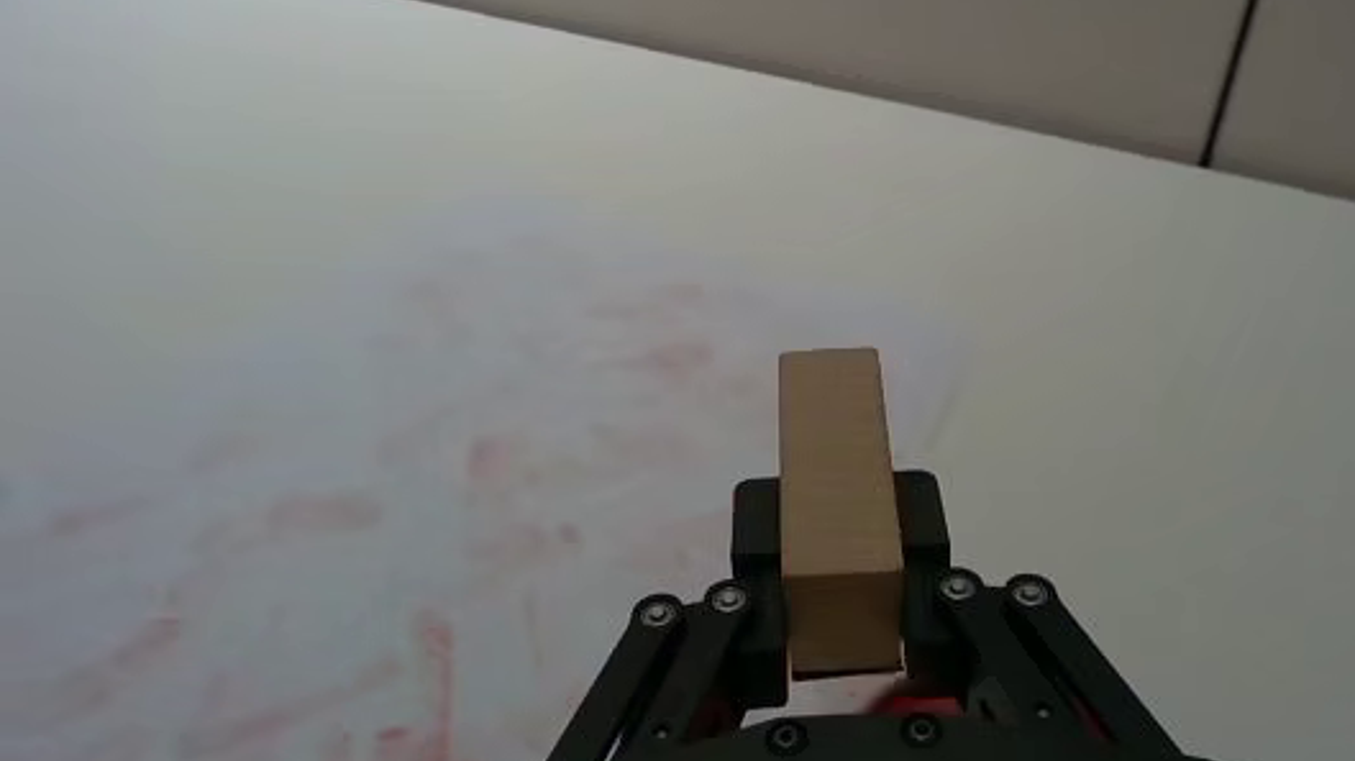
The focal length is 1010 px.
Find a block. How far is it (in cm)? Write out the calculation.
Pixel: (838, 490)
Edge pixels: (830, 348), (849, 673)
Size in the image = sqrt((849 - 830)^2 + (673 - 348)^2) = 326 px
Real size: about 5.4 cm
Depth = focal length * real size / size in the image = 1010 * 5.4 / 326 = 16.7 cm
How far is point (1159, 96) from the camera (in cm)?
43.3
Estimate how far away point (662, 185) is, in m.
0.403
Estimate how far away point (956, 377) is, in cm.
32.0
